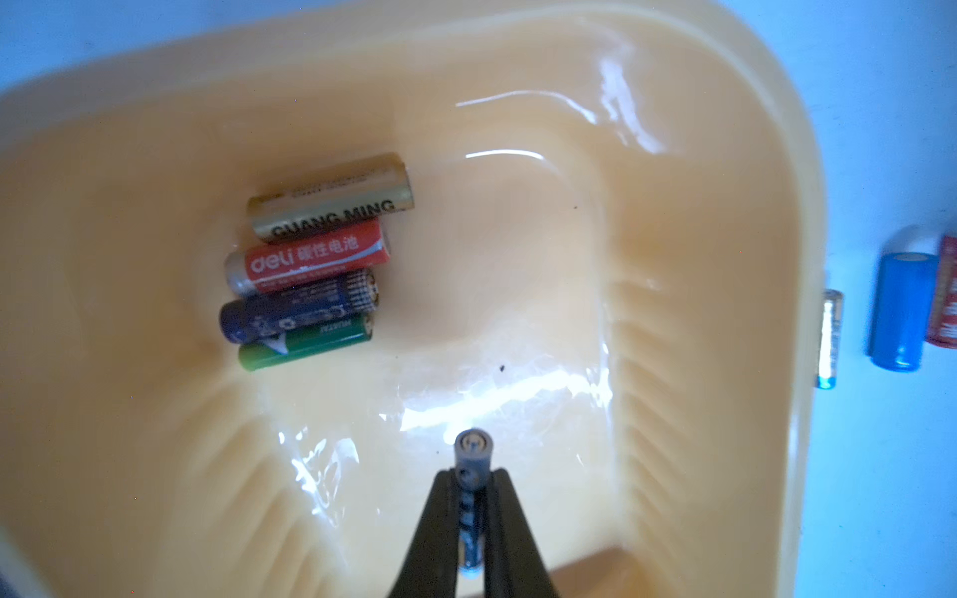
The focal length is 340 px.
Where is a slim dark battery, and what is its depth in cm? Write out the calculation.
Pixel: (337, 297)
Edge pixels: (221, 326), (376, 288)
Span in the image = sqrt((376 - 221)^2 + (326 - 288)^2) = 160 px
True span: about 4.9 cm
Depth = focal length * true span / span in the image = 340 * 4.9 / 160 = 10.4 cm
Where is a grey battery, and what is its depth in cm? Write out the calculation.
Pixel: (354, 192)
Edge pixels: (249, 220), (407, 178)
Span in the image = sqrt((407 - 249)^2 + (220 - 178)^2) = 163 px
True span: about 4.8 cm
Depth = focal length * true span / span in the image = 340 * 4.8 / 163 = 10.0 cm
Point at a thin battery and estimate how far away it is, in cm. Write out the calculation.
Pixel: (307, 341)
Edge pixels: (238, 359), (371, 324)
Span in the image = sqrt((371 - 238)^2 + (359 - 324)^2) = 138 px
True span: about 4.4 cm
Depth = focal length * true span / span in the image = 340 * 4.4 / 138 = 10.8 cm
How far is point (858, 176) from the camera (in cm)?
13.3
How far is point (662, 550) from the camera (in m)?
0.145
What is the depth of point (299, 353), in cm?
11.3
